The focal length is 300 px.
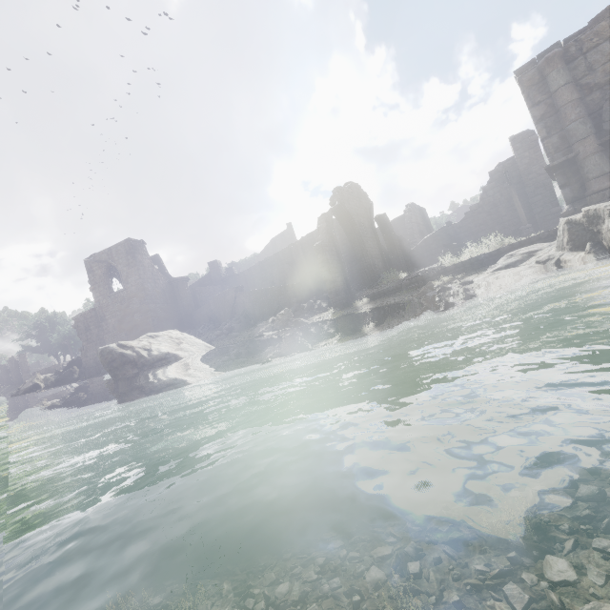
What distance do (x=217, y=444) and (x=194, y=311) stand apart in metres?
25.6

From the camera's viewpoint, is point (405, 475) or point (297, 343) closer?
point (405, 475)

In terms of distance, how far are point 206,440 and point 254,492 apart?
3.58 m

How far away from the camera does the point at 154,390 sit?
40.4 ft

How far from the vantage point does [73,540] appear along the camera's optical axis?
4133 millimetres

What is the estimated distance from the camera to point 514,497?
2.53 meters

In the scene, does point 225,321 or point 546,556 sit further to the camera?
point 225,321

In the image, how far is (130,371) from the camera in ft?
41.1

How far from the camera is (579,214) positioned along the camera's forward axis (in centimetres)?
710

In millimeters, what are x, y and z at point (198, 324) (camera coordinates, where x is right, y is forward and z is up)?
(-10627, 30500, -1954)

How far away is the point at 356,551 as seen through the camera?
246 centimetres

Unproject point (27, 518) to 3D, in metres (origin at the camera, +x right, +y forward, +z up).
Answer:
(-4.66, 5.12, -3.58)

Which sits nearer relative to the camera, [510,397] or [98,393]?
[510,397]

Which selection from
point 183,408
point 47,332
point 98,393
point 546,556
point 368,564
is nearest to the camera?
point 546,556

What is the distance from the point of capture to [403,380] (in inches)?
235

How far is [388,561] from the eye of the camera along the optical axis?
2.30m

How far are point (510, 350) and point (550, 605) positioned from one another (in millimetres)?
4025

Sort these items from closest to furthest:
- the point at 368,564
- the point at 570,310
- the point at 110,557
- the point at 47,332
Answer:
the point at 368,564
the point at 110,557
the point at 570,310
the point at 47,332

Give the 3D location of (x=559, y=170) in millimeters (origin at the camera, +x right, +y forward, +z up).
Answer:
(8907, 10695, 4729)

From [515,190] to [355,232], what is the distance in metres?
10.00

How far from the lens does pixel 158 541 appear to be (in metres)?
3.54

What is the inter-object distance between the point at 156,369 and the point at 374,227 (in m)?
16.8

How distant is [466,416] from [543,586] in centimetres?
227
